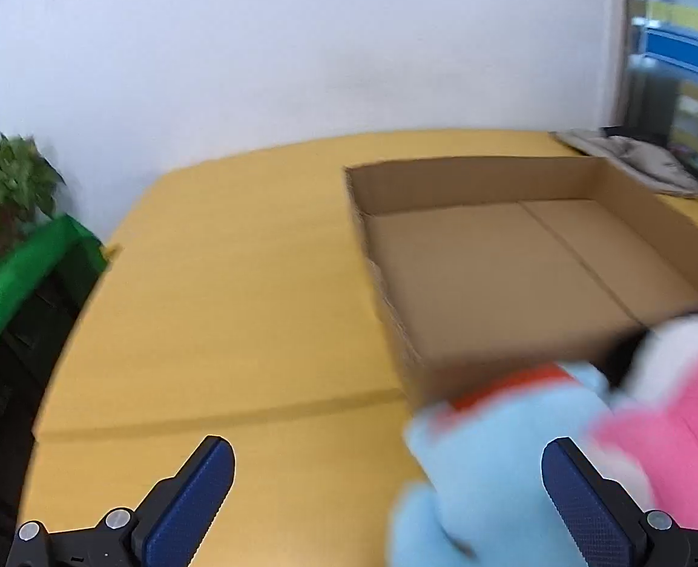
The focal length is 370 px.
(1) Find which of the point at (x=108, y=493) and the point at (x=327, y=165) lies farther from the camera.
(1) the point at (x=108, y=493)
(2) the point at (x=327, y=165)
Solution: (2)
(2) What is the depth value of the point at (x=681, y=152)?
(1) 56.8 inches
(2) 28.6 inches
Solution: (2)
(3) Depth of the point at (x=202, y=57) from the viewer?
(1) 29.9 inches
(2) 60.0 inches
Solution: (1)
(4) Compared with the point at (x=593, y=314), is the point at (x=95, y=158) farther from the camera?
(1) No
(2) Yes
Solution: (2)
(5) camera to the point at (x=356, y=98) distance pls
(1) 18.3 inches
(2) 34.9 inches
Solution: (2)
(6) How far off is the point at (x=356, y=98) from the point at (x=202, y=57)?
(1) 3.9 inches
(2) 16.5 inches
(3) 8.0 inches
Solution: (2)
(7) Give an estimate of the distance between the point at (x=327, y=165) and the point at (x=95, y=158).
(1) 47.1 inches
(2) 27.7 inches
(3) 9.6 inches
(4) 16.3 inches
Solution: (2)
